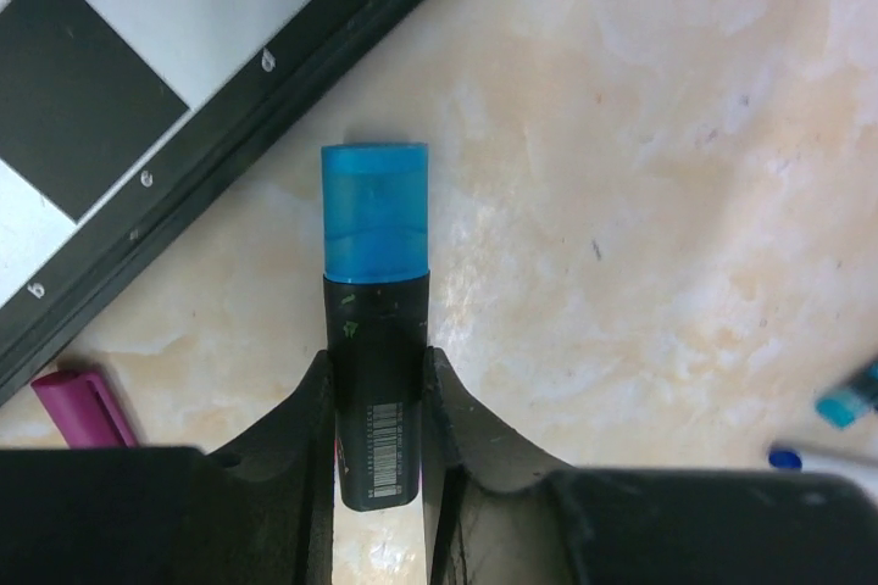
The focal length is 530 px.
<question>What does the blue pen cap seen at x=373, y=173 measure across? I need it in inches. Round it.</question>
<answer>Somewhere near 1 inch.</answer>
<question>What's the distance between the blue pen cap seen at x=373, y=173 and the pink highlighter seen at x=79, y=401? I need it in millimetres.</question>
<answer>Straight line: 97 millimetres.</answer>
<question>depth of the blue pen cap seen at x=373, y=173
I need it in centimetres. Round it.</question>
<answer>Around 12 centimetres.</answer>
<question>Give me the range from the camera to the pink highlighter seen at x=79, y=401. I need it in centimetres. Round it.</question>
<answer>Around 14 centimetres.</answer>
